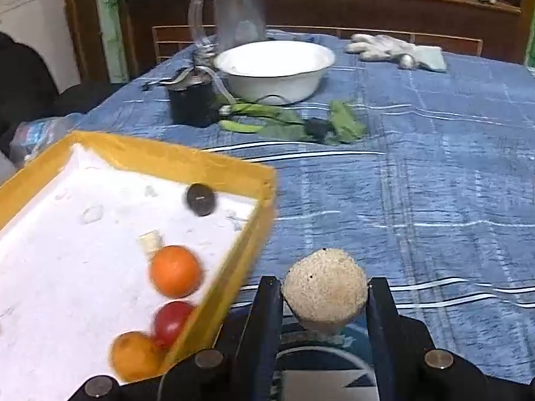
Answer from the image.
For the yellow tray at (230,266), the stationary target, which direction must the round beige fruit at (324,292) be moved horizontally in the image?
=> Left.
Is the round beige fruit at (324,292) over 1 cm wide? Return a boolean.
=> True
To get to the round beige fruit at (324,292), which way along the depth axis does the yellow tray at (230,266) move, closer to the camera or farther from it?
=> Closer.
